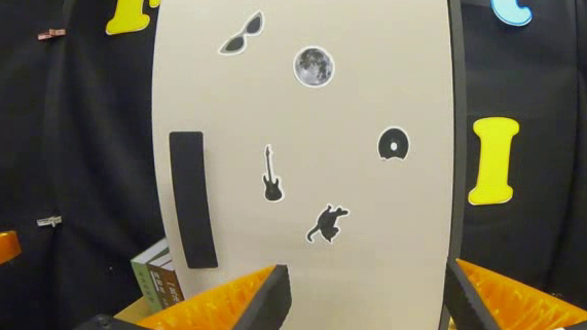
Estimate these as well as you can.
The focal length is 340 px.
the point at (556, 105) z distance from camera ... 0.87 metres
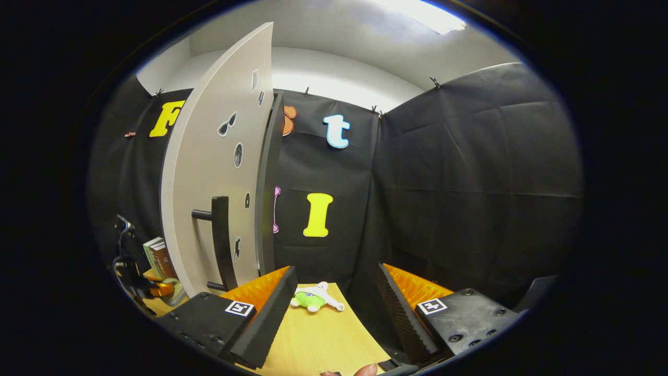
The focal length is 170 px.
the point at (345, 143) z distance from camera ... 1.11 metres
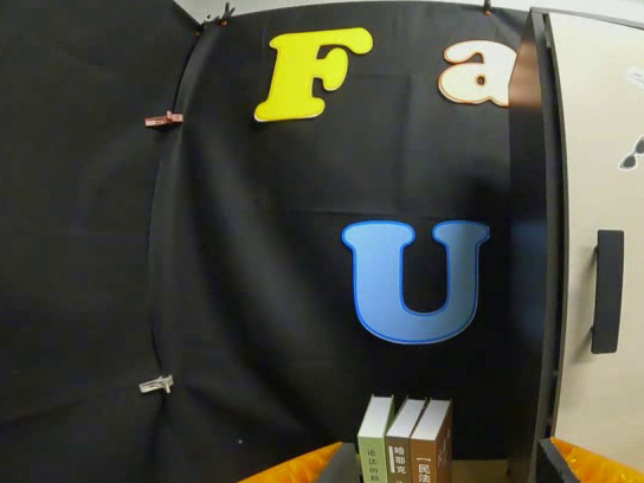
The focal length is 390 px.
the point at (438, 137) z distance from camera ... 0.82 metres
